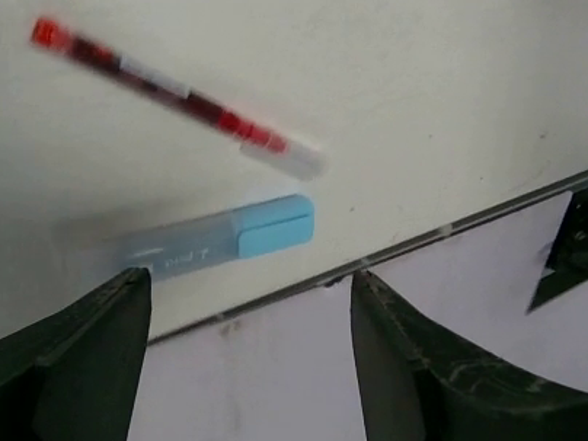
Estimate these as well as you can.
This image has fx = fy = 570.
Q: Is the surface at <77, 383> located more distant from the camera compared to the surface at <352, 205>? True or false?
A: false
Q: Tell me the distance between the camera and the surface at <264, 363>. [mm] A rough figure will do. Number only.
A: 328
Q: Is the surface at <574, 220> less than 190 mm out from the lens? True or false?
A: false
Q: Estimate how far from the lens the surface at <374, 21> is. [mm] A rough figure will do. Number only.
A: 260
Q: Estimate the camera's range to the surface at <219, 438>. [mm] A rough figure will do. Number only.
A: 339
Q: how far is the surface at <574, 220> from the surface at <352, 205> in real life
[mm] A rough figure will do. Number only.
A: 230
Q: Are the camera and the surface at <224, 259> less than 200 mm apart? True or false?
A: false
